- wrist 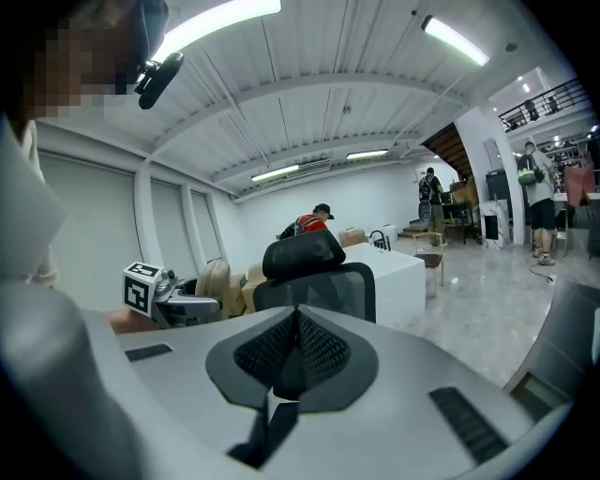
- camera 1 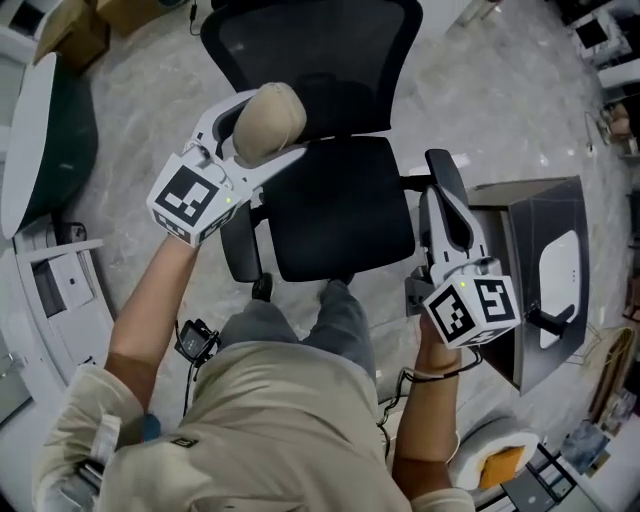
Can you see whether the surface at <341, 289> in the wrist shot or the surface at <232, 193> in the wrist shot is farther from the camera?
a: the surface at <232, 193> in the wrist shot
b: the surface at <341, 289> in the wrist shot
a
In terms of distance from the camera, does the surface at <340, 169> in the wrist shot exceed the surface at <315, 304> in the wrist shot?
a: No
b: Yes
b
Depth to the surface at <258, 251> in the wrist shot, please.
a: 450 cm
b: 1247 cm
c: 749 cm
a
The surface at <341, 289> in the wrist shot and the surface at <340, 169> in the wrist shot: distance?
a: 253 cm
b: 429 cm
b
